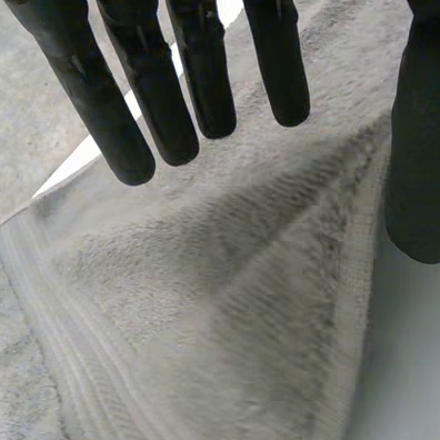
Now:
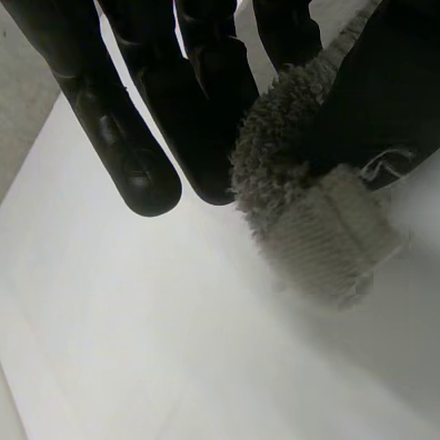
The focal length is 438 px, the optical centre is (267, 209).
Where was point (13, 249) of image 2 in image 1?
out of view
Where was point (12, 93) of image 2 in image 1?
out of view
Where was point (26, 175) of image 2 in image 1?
out of view
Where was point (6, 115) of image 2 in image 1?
out of view
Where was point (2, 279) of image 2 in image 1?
out of view
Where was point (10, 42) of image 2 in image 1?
out of view
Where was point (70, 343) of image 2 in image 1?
out of view
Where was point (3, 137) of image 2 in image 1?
out of view
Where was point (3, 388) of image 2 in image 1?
out of view
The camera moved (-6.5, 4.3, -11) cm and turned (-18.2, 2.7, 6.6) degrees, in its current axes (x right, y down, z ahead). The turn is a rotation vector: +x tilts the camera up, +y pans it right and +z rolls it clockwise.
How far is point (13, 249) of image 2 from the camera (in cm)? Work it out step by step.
Match in image 1: out of view, so can't triangulate
Depth ~ 57.6 cm
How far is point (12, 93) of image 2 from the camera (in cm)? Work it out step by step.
Match in image 1: out of view, so can't triangulate
Depth ~ 64.0 cm
